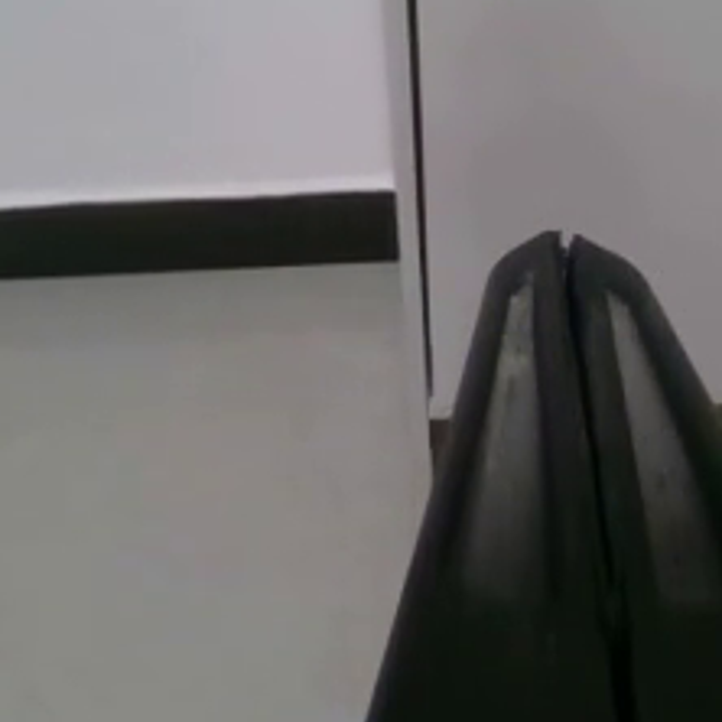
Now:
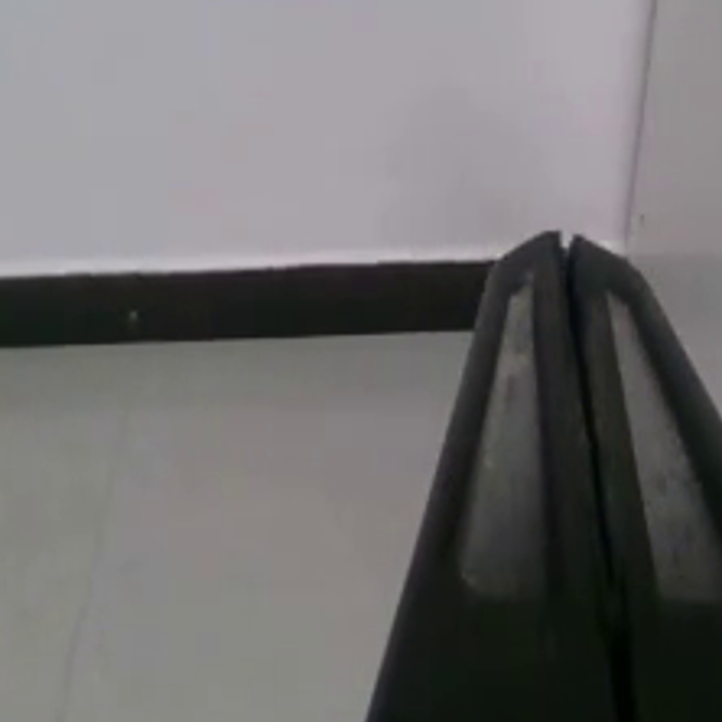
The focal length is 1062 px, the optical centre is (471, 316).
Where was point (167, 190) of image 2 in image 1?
out of view
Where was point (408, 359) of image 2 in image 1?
[186, 300]
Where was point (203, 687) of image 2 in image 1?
out of view
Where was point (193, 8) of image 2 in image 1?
out of view
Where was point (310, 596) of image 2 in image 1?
[43, 545]
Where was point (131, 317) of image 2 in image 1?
out of view
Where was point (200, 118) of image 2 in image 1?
out of view
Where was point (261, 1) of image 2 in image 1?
out of view
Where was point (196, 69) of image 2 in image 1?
out of view
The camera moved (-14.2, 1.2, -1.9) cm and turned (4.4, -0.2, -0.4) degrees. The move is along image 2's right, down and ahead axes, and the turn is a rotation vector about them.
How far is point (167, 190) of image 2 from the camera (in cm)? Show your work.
In image 1: out of view, so can't triangulate
Estimated depth: about 62.0 cm
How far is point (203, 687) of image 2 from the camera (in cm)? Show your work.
In image 1: out of view, so can't triangulate
Estimated depth: about 54.2 cm
